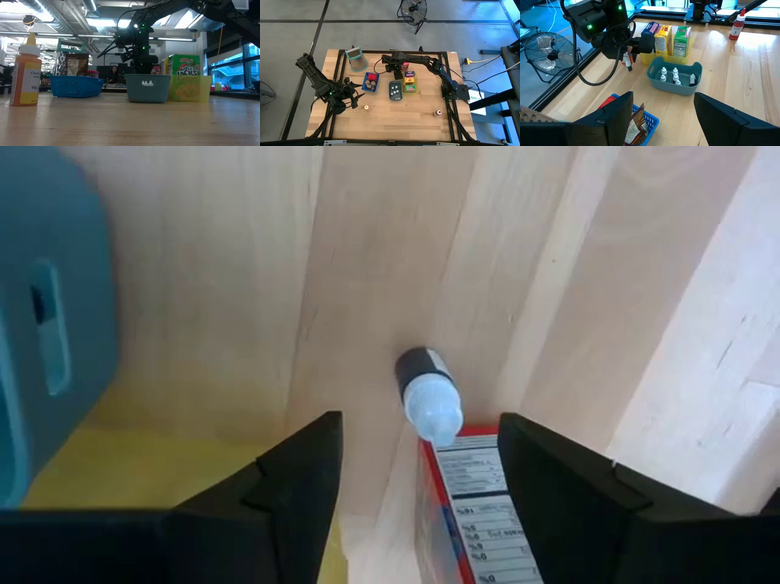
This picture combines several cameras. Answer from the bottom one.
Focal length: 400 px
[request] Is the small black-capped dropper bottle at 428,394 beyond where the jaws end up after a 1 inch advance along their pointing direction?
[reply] No
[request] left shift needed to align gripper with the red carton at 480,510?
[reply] No
